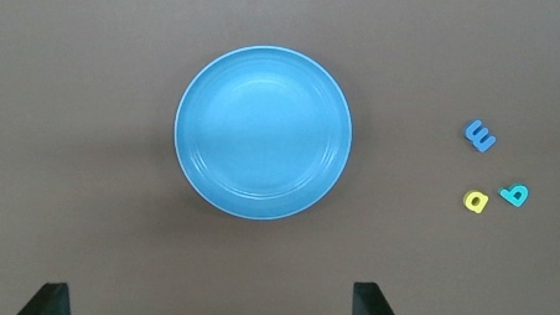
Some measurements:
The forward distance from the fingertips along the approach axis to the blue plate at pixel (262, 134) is 15in.
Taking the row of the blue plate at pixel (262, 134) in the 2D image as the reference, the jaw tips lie below it.
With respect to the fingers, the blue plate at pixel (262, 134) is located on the right.
